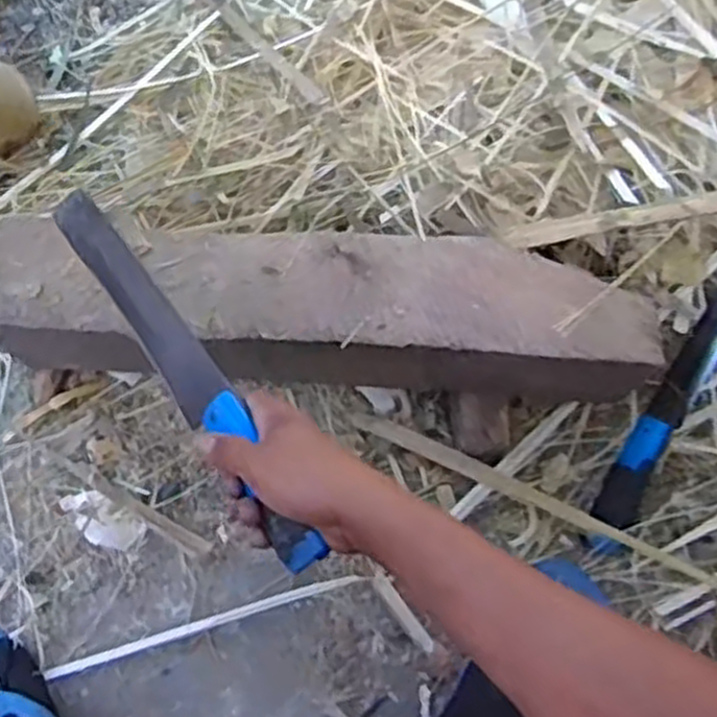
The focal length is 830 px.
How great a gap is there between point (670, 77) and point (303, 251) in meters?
0.437

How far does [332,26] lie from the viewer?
3.066 ft

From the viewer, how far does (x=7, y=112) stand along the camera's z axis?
2.770ft

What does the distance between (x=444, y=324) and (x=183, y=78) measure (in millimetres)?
454

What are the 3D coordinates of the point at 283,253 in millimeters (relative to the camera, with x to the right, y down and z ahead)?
(-68, -94, 729)

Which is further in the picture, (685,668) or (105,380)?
(105,380)

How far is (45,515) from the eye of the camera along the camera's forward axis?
0.760m

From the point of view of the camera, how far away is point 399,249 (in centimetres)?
74.0

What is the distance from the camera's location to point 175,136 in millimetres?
919

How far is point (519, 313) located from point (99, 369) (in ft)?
1.339

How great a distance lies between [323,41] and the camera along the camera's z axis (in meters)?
0.942

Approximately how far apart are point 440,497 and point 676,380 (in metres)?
0.239

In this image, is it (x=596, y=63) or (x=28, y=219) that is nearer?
(x=28, y=219)

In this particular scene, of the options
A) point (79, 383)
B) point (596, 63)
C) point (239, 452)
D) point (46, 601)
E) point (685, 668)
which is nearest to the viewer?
point (685, 668)

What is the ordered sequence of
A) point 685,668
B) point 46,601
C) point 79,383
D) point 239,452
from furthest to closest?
point 79,383
point 46,601
point 239,452
point 685,668

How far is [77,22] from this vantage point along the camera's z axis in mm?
988

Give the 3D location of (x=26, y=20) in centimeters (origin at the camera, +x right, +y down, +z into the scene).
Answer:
(-42.1, -43.3, 98.1)

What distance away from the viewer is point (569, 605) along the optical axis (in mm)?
444

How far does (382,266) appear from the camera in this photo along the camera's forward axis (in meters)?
0.732

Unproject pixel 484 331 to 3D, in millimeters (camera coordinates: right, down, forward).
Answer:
(99, -24, 723)

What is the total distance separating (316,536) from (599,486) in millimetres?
437

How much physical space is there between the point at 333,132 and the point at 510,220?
20.4 cm

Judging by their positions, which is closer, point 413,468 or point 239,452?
point 239,452
